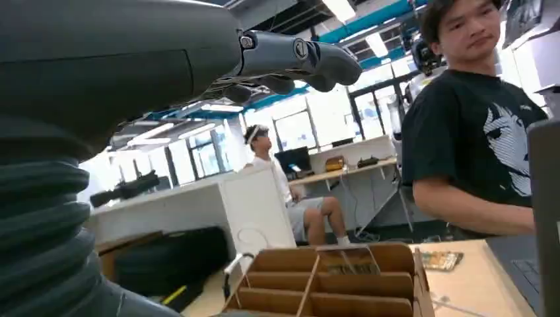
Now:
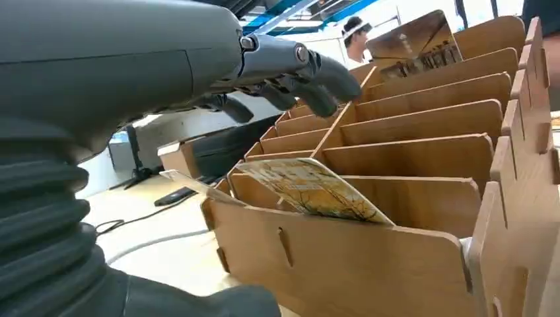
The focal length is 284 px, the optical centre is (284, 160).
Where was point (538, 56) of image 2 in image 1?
[421, 278]
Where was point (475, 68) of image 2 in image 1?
[388, 282]
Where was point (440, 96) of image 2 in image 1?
[370, 306]
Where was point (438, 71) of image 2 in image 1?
[365, 277]
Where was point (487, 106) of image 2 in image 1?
out of view
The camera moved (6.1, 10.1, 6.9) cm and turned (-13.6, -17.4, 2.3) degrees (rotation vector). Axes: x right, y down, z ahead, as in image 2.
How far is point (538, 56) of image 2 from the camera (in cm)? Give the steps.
In image 1: (421, 278)
Lens distortion: small
Corrected for the turn = (421, 278) rotated by (13.6, 17.4, -2.3) degrees = (538, 213)
Parallax in y = 213 - 56 = 157 px
Pixels from centre = 213 - 160 = 53 px
Depth = (focal length × move down - pixels from centre × move ahead) / parallax = (284 × 10.1 - 53 × 6.9) / 157 = (2868.4 - 365.7) / 157 = 2502.7 / 157 = 15.9 cm
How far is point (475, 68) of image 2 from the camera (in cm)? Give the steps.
In image 1: (388, 282)
Lens distortion: small
Corrected for the turn = (388, 282) rotated by (13.6, 17.4, -2.3) degrees = (493, 216)
Parallax in y = 216 - 68 = 148 px
Pixels from centre = 216 - 160 = 56 px
Depth = (focal length × move down - pixels from centre × move ahead) / parallax = (284 × 10.1 - 56 × 6.9) / 148 = (2868.4 - 386.4) / 148 = 2482 / 148 = 16.8 cm
